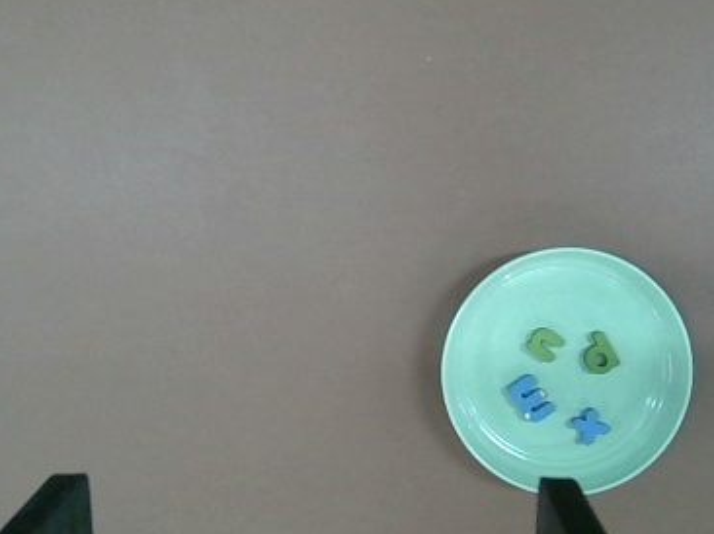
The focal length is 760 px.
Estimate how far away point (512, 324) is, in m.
0.620
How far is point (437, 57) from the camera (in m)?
0.620
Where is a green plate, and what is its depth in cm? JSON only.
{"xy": [574, 293], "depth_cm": 61.7}
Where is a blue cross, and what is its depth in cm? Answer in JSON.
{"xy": [586, 421], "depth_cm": 61.6}
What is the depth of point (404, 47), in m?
0.621
